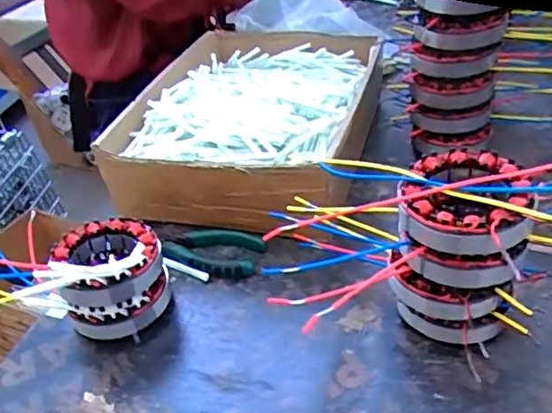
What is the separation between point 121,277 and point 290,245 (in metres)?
0.183

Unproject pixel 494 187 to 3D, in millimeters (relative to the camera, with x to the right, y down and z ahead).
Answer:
(140, -12, 361)

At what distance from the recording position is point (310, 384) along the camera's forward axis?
1.354 feet

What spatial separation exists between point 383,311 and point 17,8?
3.566ft

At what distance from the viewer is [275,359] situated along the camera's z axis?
1.415ft

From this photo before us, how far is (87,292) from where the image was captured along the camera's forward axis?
42.9 cm

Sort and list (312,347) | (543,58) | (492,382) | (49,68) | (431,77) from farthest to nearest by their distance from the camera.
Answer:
(49,68) > (543,58) > (431,77) > (312,347) > (492,382)

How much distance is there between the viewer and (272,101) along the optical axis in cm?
57.8

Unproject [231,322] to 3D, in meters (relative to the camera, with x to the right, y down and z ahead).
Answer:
(-0.037, 0.096, 0.466)

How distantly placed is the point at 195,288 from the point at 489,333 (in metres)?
0.247

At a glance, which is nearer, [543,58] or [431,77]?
[431,77]

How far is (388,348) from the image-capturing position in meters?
0.430

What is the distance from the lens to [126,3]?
2.825ft

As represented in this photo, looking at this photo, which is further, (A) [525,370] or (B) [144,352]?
(B) [144,352]

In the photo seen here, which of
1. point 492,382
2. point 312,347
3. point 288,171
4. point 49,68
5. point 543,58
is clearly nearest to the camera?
point 492,382

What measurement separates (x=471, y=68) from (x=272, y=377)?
1.179 feet

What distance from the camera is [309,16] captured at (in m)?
0.750

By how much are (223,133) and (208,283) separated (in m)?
0.146

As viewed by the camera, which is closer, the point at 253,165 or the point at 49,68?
the point at 253,165

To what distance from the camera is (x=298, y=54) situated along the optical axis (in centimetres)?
73.8

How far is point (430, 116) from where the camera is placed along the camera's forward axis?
60.6 cm

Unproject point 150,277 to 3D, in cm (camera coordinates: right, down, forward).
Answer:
(-10.1, 5.7, 44.9)

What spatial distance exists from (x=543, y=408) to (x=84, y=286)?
334mm
